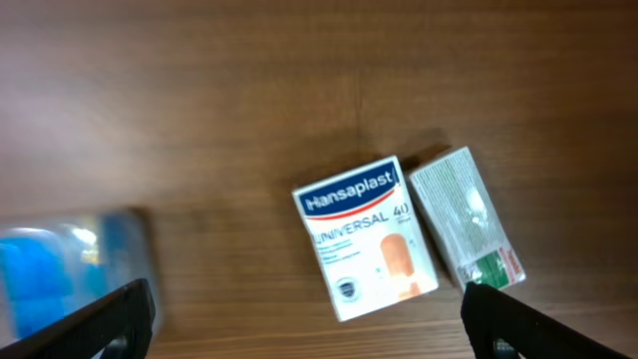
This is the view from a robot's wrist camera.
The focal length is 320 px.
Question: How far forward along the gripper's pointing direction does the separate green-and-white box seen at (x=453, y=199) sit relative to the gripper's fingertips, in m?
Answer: 0.148m.

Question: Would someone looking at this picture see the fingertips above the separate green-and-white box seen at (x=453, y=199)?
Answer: No.

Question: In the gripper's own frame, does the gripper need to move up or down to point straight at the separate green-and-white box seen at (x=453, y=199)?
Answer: Down.

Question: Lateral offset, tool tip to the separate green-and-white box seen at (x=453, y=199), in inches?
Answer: Right: 4.1in.

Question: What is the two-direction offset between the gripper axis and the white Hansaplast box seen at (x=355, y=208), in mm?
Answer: Right: 27mm, down: 45mm.

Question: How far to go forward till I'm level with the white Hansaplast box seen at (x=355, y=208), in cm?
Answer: 13.1cm.

